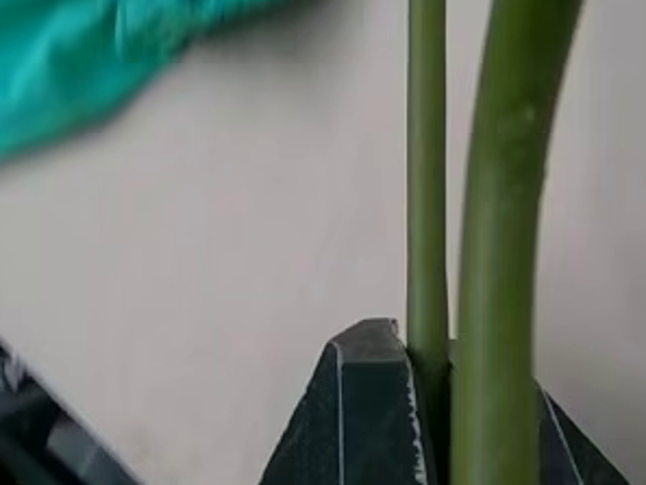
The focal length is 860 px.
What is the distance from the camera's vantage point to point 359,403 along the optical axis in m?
0.072

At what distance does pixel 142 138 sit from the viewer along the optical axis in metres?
0.178

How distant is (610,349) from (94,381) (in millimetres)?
107

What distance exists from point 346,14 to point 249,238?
4.4 cm

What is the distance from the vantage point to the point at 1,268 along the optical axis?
0.652 feet

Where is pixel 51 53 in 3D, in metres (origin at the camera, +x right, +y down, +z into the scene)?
(-0.054, -0.038, 0.179)

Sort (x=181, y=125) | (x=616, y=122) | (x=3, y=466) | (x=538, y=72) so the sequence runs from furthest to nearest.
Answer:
1. (x=3, y=466)
2. (x=181, y=125)
3. (x=616, y=122)
4. (x=538, y=72)

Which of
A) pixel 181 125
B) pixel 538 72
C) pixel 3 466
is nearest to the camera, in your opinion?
pixel 538 72

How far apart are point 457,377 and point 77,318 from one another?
13.9cm

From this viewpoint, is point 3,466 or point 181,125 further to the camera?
point 3,466

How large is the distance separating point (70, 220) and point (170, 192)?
28mm

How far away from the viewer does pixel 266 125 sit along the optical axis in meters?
0.162

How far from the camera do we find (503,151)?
60 millimetres

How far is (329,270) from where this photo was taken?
0.502 feet

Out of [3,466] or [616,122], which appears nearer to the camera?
[616,122]

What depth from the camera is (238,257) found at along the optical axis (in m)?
0.164

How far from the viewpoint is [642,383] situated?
0.123 meters

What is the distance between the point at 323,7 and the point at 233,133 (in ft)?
0.094

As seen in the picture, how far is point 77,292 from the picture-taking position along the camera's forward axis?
0.610 feet

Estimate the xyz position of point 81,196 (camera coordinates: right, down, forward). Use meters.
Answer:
(-0.051, -0.010, 0.187)

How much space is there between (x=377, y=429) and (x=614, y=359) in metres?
0.069

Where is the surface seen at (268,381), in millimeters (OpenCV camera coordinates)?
(-10, 26, 159)
